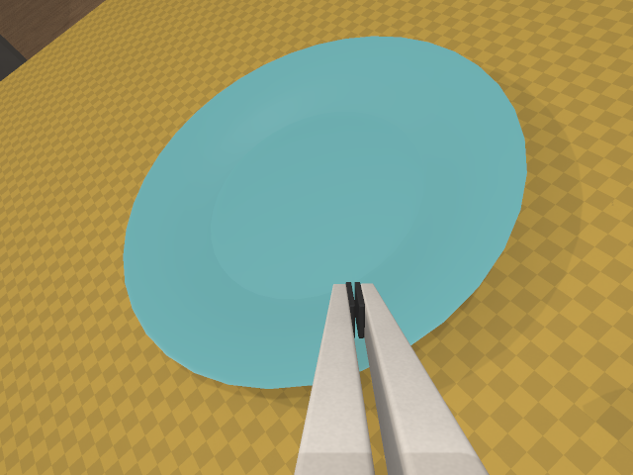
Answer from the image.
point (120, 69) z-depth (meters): 0.455
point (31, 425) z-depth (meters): 0.261
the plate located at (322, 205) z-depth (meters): 0.264
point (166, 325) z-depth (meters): 0.239
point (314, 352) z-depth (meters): 0.204
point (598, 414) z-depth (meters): 0.170
